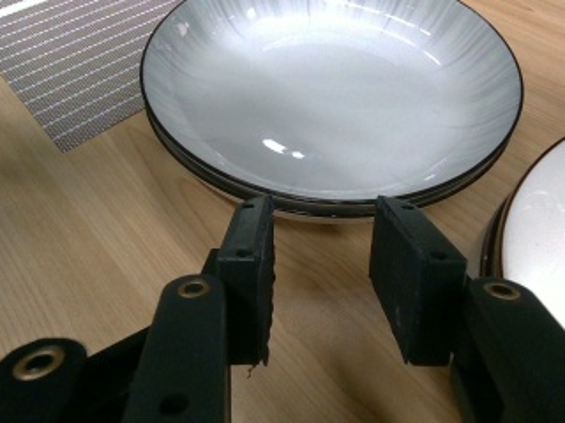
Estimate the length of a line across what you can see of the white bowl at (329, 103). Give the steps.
Actual size ≈ 15.8 cm
Opposite edges: (147, 108), (519, 108)
Size in pixels = 519 − 147 = 372 px
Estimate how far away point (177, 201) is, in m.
0.183
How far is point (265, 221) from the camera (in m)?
0.092
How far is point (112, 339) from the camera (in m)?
0.146
